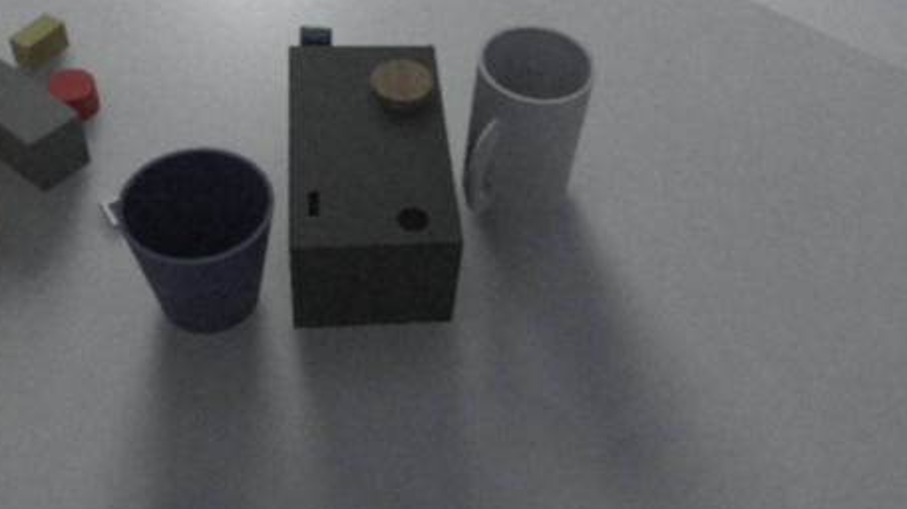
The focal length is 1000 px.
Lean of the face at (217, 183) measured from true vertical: 9 deg
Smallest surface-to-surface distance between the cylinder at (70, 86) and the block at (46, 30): 4cm
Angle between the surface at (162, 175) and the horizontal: 81 deg
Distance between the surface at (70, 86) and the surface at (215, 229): 18cm
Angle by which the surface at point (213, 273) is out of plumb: 8 deg
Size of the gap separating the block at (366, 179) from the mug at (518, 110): 1cm
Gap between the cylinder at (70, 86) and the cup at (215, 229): 15cm
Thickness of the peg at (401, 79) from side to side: 4cm
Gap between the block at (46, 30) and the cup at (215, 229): 22cm
